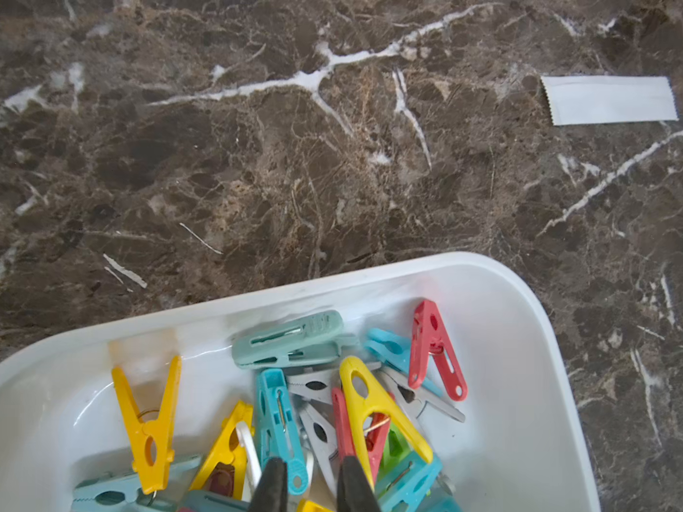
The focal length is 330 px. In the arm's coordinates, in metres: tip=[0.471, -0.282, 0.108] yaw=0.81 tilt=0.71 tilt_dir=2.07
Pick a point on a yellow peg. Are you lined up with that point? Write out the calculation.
Yellow peg: pixel (148, 434)
Spot straight below the gripper: (276, 430)
Offset right in the picture: about -0.057 m
Offset up in the picture: about 0.001 m
Picture right, in the arm's axes = (cos(yaw), sin(yaw)) = (cos(0.81), sin(0.81)) = (0.689, 0.724)
Picture up, in the arm's axes = (-sin(yaw), cos(yaw)) = (-0.724, 0.689)
Move = offset right * picture right + offset up * picture up = -0.057 * (0.689, 0.724) + 0.001 * (-0.724, 0.689) = (-0.040, -0.041) m
Target = tip + move = (0.471, -0.282) + (-0.040, -0.041) = (0.431, -0.323) m
Distance to move = sqrt((-0.040)^2 + (-0.041)^2) = 0.057 m
Lined up (within 0.02 m)? 0.057 >= 0.02, so no
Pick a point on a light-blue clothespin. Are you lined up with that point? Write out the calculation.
Light-blue clothespin: pixel (278, 430)
Spot straight below the gripper: (276, 430)
Offset right in the picture: about 0.001 m
Offset up in the picture: about 0.000 m
Picture right, in the arm's axes = (cos(yaw), sin(yaw)) = (cos(0.81), sin(0.81)) = (0.689, 0.724)
Picture up, in the arm's axes = (-sin(yaw), cos(yaw)) = (-0.724, 0.689)
Move = offset right * picture right + offset up * picture up = 0.001 * (0.689, 0.724) + 0.000 * (-0.724, 0.689) = (0.001, 0.001) m
Target = tip + move = (0.471, -0.282) + (0.001, 0.001) = (0.472, -0.281) m
Distance to move = sqrt(0.001^2 + 0.001^2) = 0.001 m
Lined up (within 0.02 m)? 0.001 < 0.02, so yes
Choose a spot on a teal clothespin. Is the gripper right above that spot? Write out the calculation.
Teal clothespin: pixel (405, 485)
Spot straight below the gripper: (276, 430)
Offset right in the picture: about 0.068 m
Offset up in the picture: about -0.028 m
Picture right, in the arm's axes = (cos(yaw), sin(yaw)) = (cos(0.81), sin(0.81)) = (0.689, 0.724)
Picture up, in the arm's axes = (-sin(yaw), cos(yaw)) = (-0.724, 0.689)
Move = offset right * picture right + offset up * picture up = 0.068 * (0.689, 0.724) + (-0.028) * (-0.724, 0.689) = (0.067, 0.030) m
Target = tip + move = (0.471, -0.282) + (0.067, 0.030) = (0.538, -0.252) m
Distance to move = sqrt(0.067^2 + 0.030^2) = 0.073 m
Lined up (within 0.02 m)? 0.073 >= 0.02, so no
